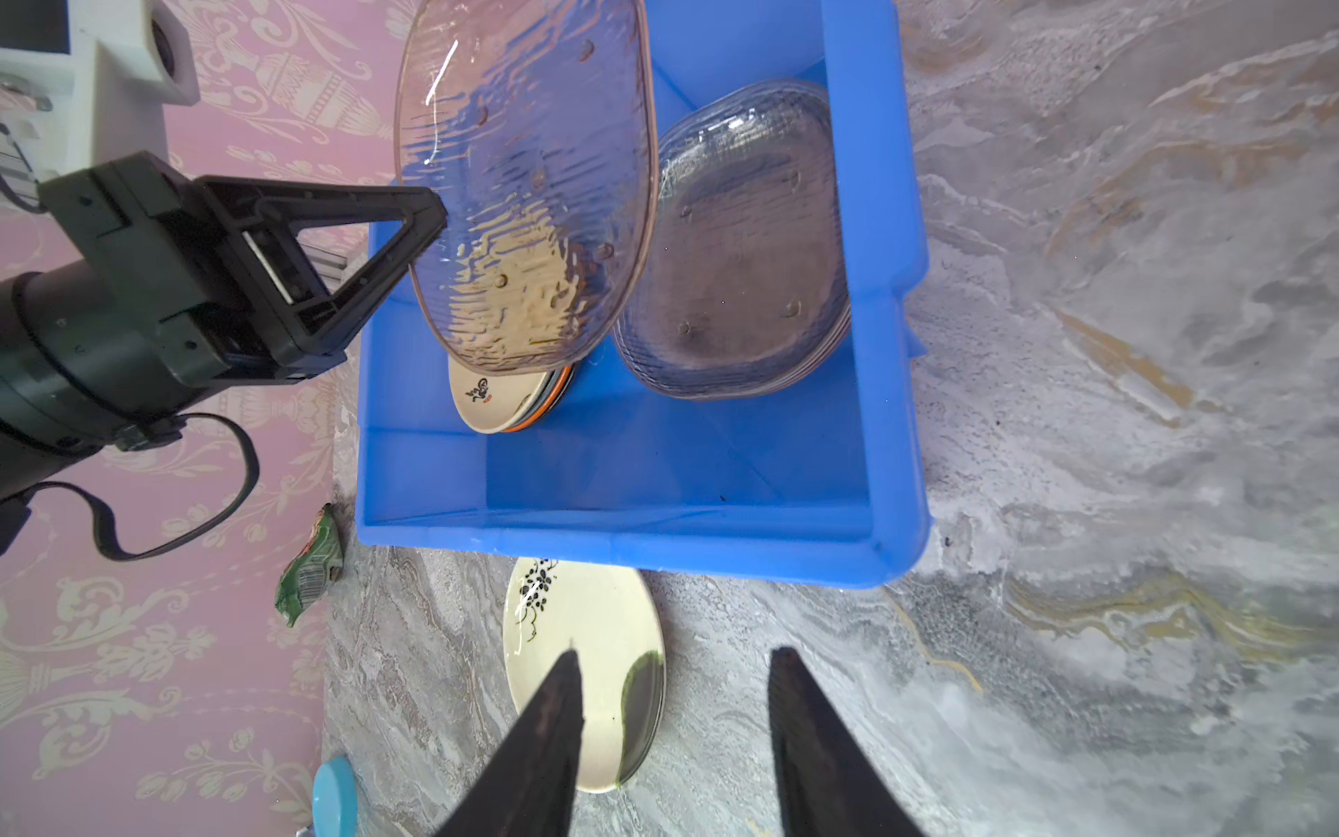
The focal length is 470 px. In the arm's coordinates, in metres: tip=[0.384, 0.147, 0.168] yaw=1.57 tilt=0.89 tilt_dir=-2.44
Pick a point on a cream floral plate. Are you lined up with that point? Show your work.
Cream floral plate: at (574, 605)
Where the gripper would land, going straight down: (877, 573)
Error right in the image ≈ -0.203 m
Error up in the image ≈ -0.039 m
Image right, in the arm's axes = (cos(yaw), sin(yaw)) = (cos(1.57), sin(1.57)) = (0.001, 1.000)
Image up, in the arm's axes = (-sin(yaw), cos(yaw)) = (-1.000, 0.001)
Move = error right × image right + error up × image up = -0.203 × (0.001, 1.000) + (-0.039) × (-1.000, 0.001) = (0.039, -0.203) m
Goal = tip + move = (0.384, 0.147) + (0.039, -0.203) = (0.423, -0.056) m
Distance to move = √(0.039² + (-0.203)²) = 0.207 m
Lined up (within 0.02 m)? 0.207 ≥ 0.02, so no
